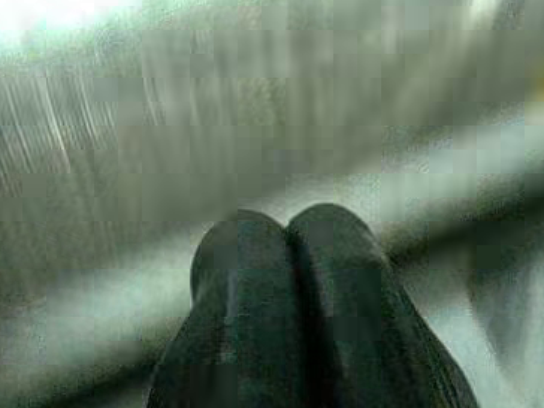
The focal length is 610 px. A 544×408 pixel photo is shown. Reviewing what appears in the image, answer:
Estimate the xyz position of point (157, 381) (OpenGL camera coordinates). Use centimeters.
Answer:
(-1.3, -2.0, -6.7)

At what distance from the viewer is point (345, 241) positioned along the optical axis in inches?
3.22

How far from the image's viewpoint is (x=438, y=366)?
0.214 ft

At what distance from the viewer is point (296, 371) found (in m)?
0.06

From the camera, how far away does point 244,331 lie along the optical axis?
65 mm

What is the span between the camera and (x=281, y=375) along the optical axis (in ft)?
0.20

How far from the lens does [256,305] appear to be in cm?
6.9

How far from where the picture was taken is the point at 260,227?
0.299 feet

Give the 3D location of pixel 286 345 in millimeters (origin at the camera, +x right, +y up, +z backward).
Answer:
(1, -15, -65)

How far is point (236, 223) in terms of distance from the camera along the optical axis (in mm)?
96

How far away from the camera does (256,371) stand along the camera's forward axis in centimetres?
6.1

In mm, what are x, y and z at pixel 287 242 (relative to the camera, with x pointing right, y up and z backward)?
(2, -6, -89)
